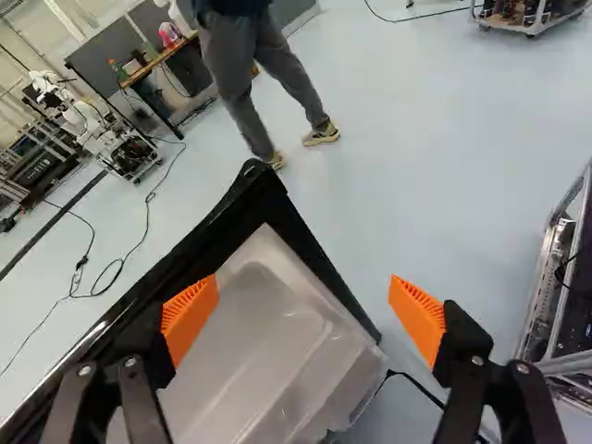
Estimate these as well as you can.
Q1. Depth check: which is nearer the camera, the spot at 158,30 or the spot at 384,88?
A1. the spot at 384,88

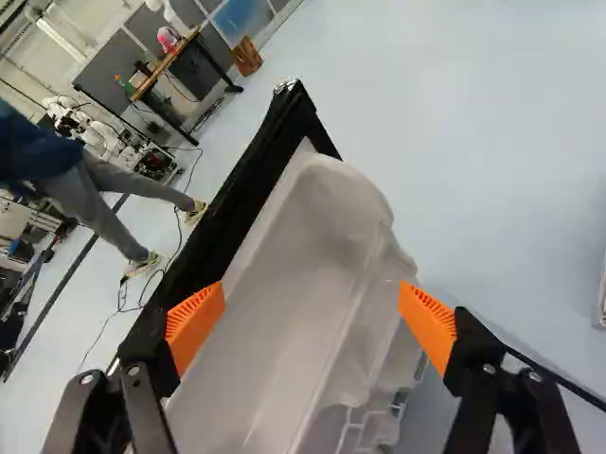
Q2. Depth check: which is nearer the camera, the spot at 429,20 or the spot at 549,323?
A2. the spot at 549,323

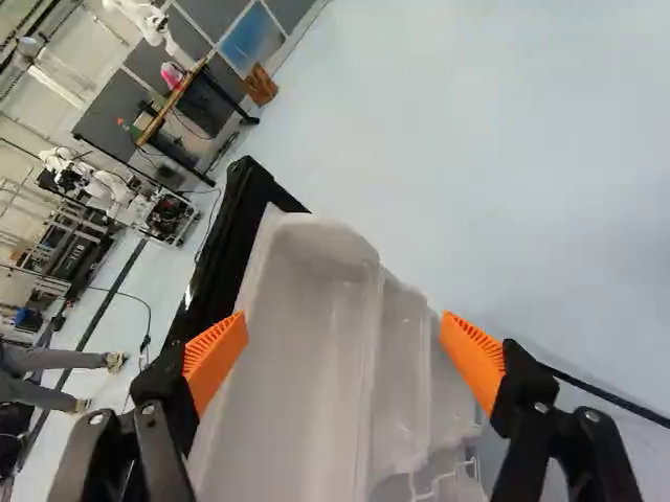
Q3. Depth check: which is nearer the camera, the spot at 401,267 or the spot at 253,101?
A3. the spot at 401,267

